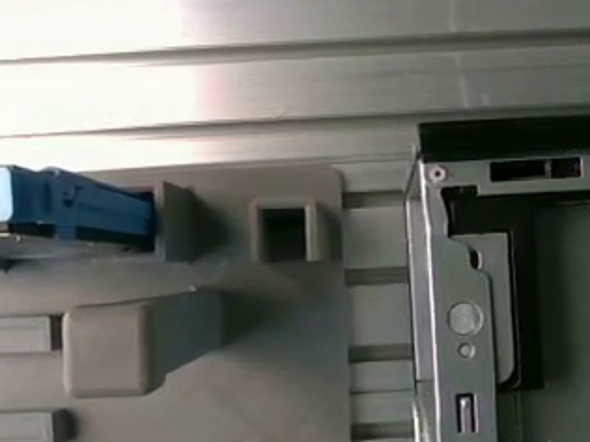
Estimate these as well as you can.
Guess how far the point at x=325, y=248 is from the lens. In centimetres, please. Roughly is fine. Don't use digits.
Thirty-six centimetres.

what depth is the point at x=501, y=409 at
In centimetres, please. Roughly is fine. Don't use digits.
Twenty-one centimetres.

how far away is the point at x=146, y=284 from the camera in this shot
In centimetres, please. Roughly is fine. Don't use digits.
Thirty-nine centimetres.

